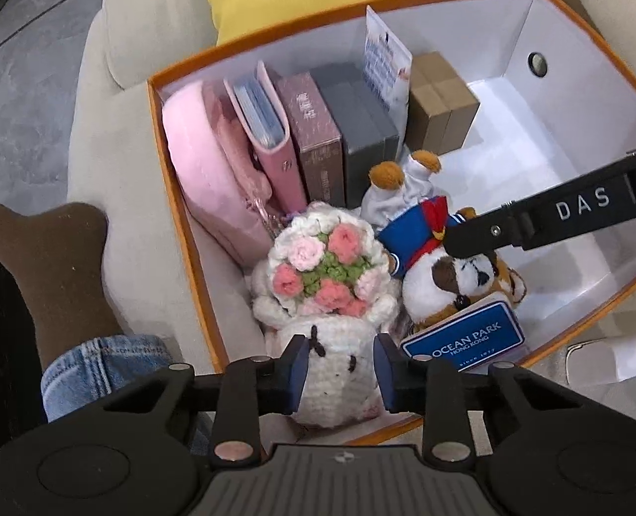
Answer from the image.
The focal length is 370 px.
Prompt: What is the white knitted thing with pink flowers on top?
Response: It looks like a crocheted stuffed toy with a small stitched face.

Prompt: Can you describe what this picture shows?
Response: A black two-jawed gripper is held over an open white box with an orange rim, which holds soft toys, small boxes and pink items and sits on a beige seat, with part of a person's leg in jeans at the left.

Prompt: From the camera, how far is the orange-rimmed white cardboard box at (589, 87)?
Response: Maybe 7.8 inches.

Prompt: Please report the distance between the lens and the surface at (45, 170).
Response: The depth is 31.6 inches.

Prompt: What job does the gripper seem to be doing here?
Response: It seems to be picking up items from the box or putting them into it, with its open jaws around a white crocheted toy.

